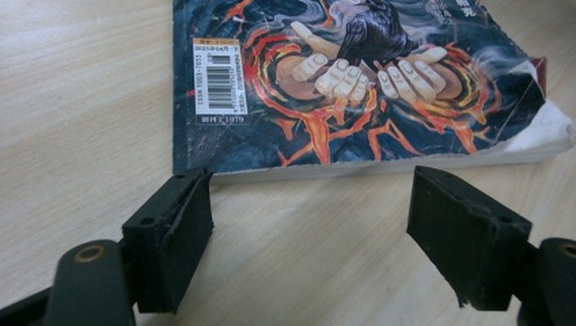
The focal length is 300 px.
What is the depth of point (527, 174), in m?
0.150
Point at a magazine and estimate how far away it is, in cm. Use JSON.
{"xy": [343, 86], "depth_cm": 12.5}
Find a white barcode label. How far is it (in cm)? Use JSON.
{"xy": [219, 74], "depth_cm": 11.0}
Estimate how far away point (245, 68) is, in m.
0.114
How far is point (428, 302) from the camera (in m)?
0.111
